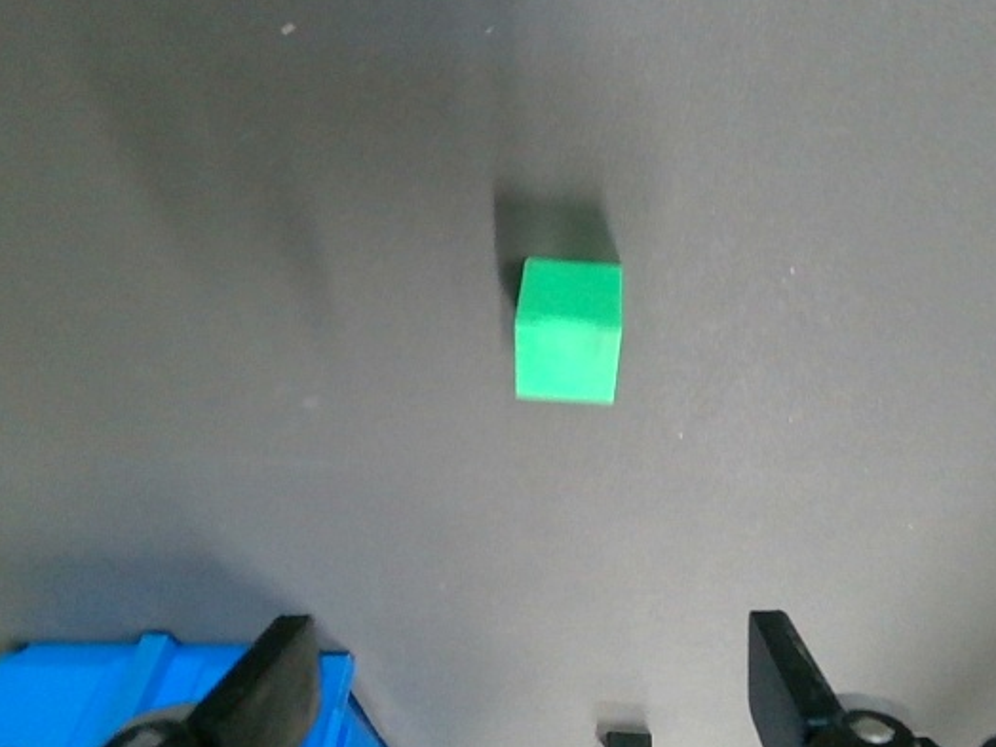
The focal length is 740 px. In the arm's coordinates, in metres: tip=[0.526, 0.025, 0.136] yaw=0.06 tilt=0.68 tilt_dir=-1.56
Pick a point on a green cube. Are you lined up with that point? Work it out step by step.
Green cube: at (569, 306)
Going straight down, the gripper lands at: (560, 341)
Gap right in the image: about 0.002 m
Gap up in the image: about 0.008 m
Image right, in the arm's axes = (cos(yaw), sin(yaw)) = (cos(0.06), sin(0.06)) = (0.998, 0.060)
Image up, in the arm's axes = (-sin(yaw), cos(yaw)) = (-0.060, 0.998)
Move = gap right * image right + gap up * image up = 0.002 * (0.998, 0.060) + 0.008 * (-0.060, 0.998) = (0.002, 0.008) m
Goal = tip + move = (0.526, 0.025) + (0.002, 0.008) = (0.528, 0.033) m
Distance to move = sqrt(0.002^2 + 0.008^2) = 0.008 m
Lined up (within 0.02 m)? 0.008 < 0.02, so yes
